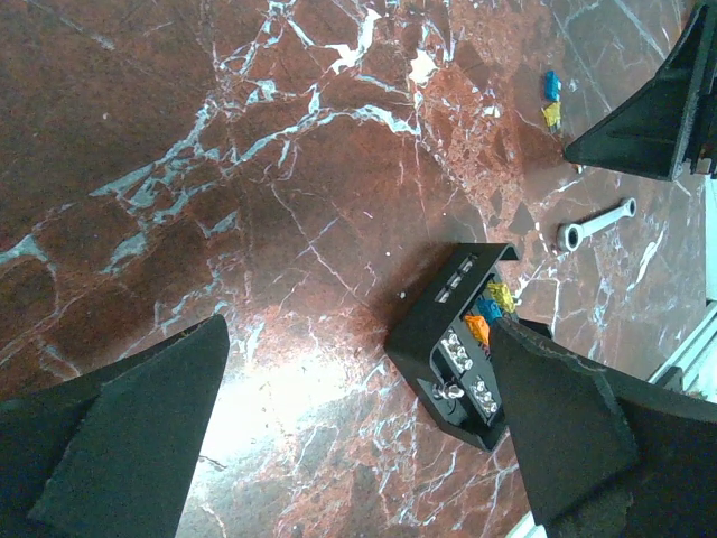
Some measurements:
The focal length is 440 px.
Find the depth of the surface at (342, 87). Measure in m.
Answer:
0.202m
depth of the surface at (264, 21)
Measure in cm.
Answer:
17.7cm
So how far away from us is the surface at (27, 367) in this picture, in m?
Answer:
0.135m
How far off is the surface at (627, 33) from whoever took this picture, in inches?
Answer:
15.4in
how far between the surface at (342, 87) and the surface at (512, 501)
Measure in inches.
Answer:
12.0in
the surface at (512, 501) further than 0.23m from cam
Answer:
yes
